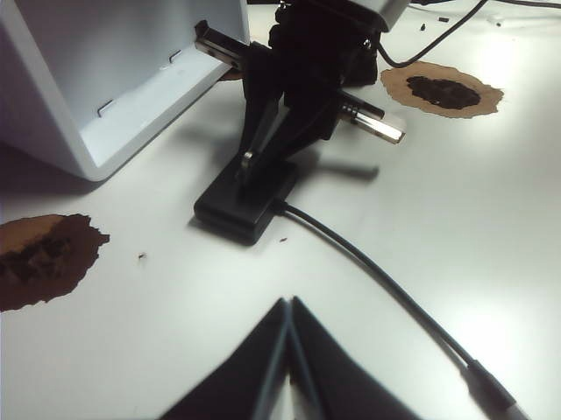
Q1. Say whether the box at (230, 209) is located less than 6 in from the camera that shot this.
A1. no

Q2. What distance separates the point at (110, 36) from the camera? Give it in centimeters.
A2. about 34.5 cm

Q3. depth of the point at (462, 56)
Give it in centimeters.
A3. about 43.5 cm

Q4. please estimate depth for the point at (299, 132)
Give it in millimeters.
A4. about 291 mm

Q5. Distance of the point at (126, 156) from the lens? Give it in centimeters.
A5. about 34.8 cm

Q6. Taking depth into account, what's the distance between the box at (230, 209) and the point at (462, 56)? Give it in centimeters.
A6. about 32.3 cm

